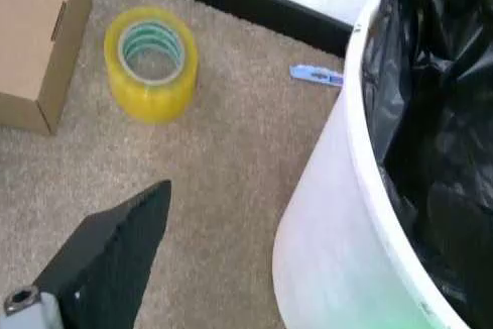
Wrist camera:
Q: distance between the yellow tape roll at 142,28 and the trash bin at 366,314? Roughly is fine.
Approx. 41 cm
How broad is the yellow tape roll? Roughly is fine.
Approx. 12 cm
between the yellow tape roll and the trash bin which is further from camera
The yellow tape roll
